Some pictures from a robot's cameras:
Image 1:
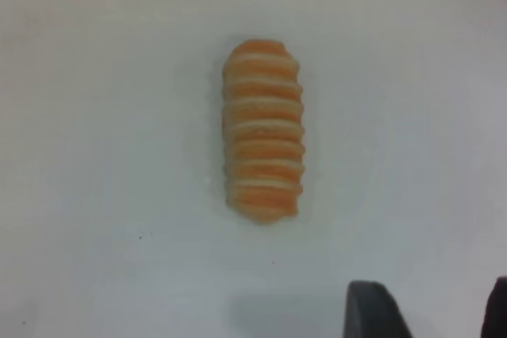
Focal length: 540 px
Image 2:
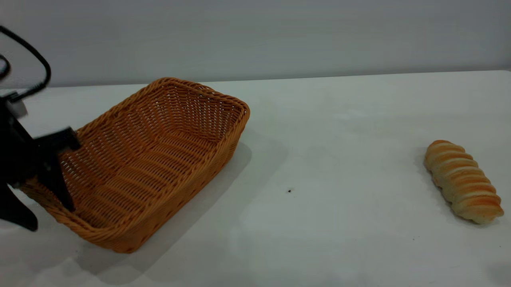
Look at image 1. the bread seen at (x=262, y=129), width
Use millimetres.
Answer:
About 63mm.
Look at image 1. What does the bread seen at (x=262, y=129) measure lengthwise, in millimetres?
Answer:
About 148mm.
